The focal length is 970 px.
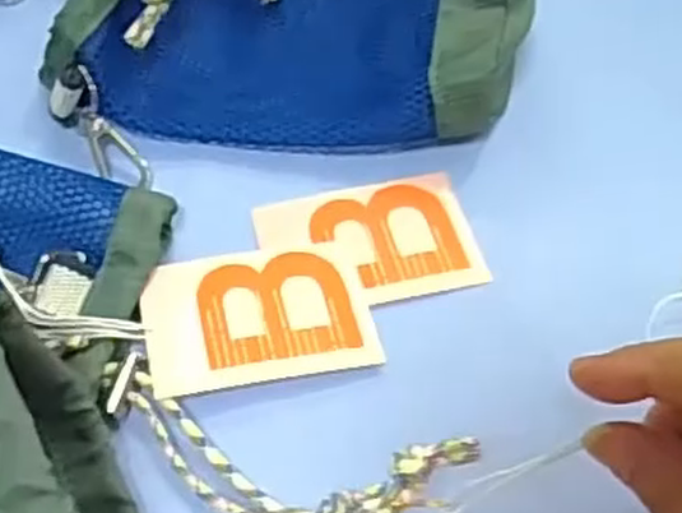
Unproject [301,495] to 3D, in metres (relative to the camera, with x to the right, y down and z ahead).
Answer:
(-0.013, 0.076, 0.313)

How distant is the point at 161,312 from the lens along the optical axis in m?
0.34

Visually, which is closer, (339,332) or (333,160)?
(339,332)

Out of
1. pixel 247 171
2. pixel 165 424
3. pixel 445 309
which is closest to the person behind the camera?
pixel 165 424

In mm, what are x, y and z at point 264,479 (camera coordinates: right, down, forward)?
(-25, 72, 315)

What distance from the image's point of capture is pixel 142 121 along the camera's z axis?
0.40 m

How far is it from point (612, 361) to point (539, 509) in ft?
0.24

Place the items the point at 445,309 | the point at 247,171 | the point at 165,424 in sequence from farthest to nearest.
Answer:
the point at 247,171, the point at 445,309, the point at 165,424

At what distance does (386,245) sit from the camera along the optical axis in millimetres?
370

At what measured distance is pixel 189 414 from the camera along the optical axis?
32.3 cm

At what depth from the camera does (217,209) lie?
381mm

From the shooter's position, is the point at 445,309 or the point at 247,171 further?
the point at 247,171

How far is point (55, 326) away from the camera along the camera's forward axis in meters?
0.33

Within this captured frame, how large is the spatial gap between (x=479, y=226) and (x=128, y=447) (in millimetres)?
156

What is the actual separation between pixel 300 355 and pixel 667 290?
0.442 ft

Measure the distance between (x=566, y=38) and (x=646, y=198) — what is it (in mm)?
107

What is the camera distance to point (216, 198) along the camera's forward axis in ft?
1.26

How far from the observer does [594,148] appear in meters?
0.40

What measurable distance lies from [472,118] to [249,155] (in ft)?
0.30

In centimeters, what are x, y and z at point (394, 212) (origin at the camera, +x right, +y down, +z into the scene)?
(2.1, -1.7, 38.0)

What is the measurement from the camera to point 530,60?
0.44 metres

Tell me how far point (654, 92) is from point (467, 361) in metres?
0.17

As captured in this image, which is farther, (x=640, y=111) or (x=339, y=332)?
(x=640, y=111)
